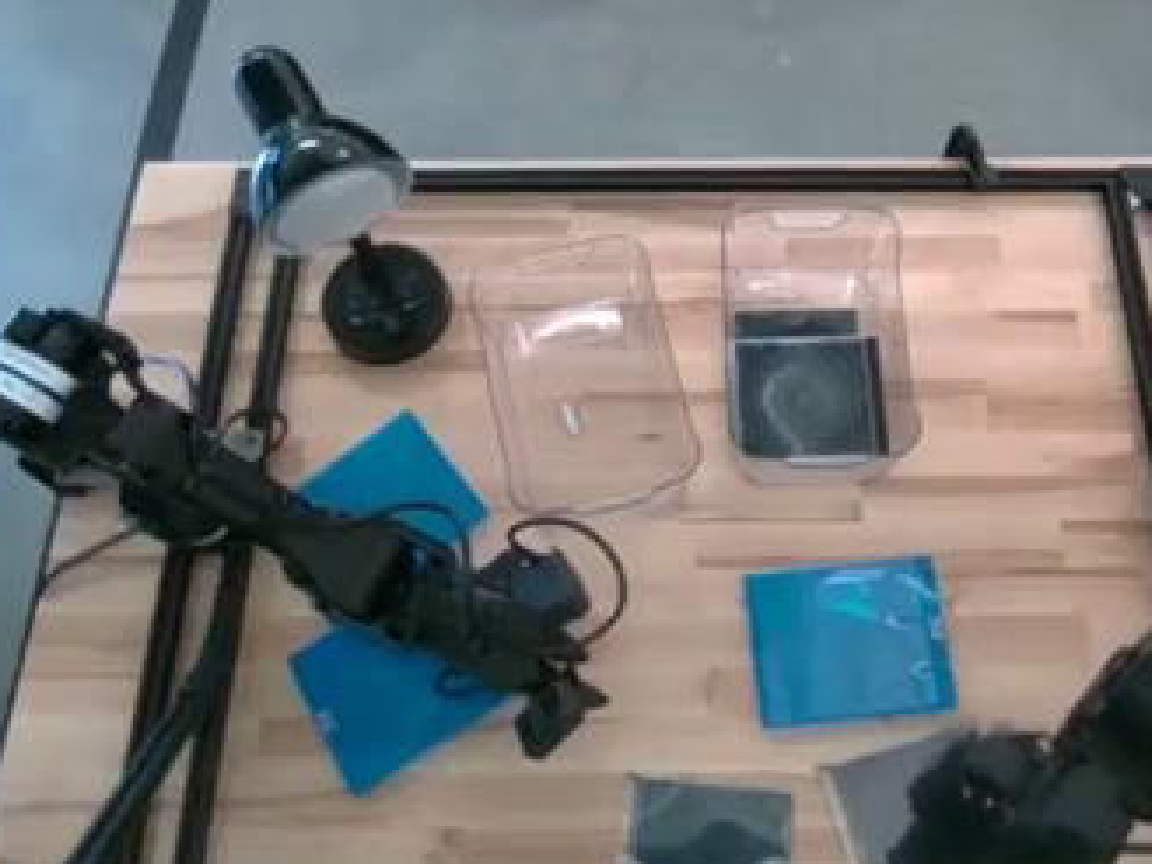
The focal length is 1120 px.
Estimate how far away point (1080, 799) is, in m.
0.687
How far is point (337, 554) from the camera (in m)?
0.762
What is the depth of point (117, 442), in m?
0.667
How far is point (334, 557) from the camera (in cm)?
76.1
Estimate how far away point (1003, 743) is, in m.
0.844
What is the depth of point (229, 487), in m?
0.711
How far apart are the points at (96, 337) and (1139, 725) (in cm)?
69.5
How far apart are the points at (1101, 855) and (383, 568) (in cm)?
50.2
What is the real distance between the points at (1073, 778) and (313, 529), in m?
0.523
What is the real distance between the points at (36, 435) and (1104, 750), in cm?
69.5
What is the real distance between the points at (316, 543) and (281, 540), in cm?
2.5
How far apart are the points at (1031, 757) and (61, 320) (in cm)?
73.3
